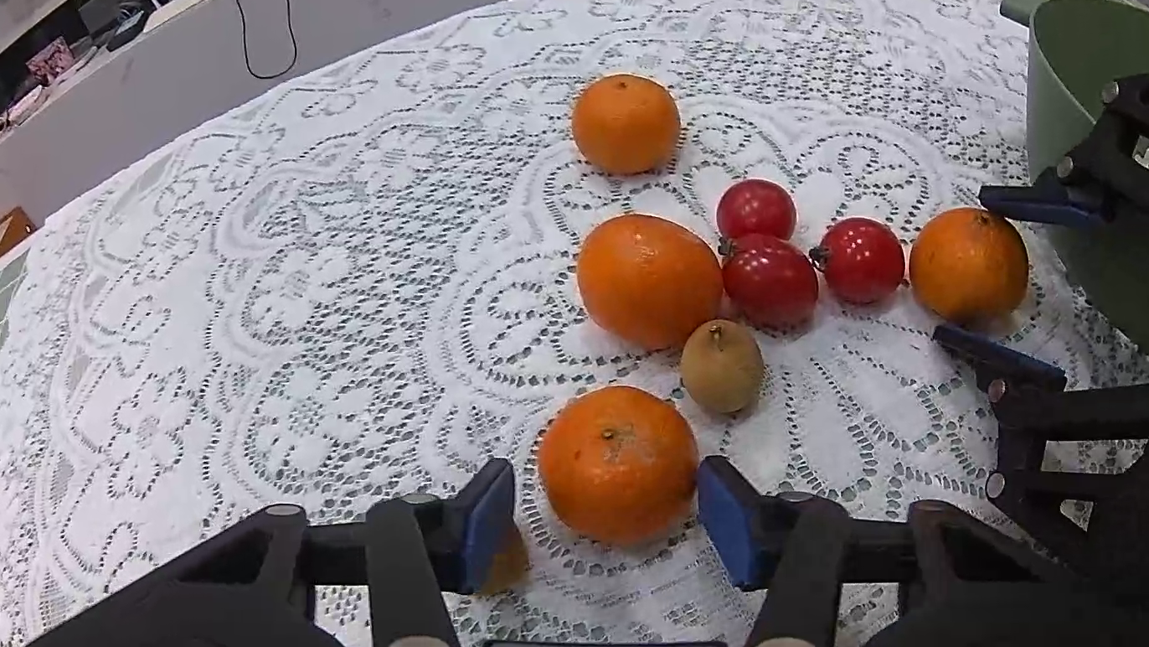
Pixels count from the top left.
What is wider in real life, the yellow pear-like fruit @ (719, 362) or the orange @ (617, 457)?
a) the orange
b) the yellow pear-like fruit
a)
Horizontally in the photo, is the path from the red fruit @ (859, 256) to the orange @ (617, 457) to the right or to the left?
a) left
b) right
a)
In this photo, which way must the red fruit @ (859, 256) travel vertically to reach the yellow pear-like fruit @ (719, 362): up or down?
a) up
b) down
b)
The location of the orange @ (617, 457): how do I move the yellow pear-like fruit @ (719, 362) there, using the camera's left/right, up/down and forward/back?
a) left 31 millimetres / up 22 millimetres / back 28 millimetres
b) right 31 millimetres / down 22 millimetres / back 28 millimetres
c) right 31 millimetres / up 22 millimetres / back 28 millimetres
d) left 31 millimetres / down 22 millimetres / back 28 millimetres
d)
